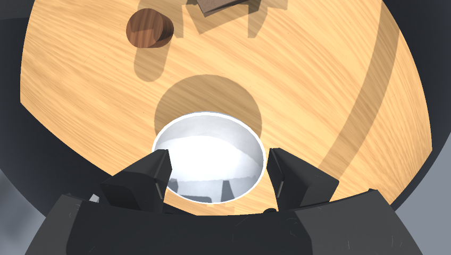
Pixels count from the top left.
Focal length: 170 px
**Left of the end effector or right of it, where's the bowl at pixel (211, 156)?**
Left.

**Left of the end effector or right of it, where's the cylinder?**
Left.

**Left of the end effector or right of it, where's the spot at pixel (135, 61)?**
Left.

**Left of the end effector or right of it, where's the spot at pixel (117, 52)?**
Left.

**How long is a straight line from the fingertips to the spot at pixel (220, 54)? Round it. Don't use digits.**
Five inches.

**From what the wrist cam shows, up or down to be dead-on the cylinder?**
Up.

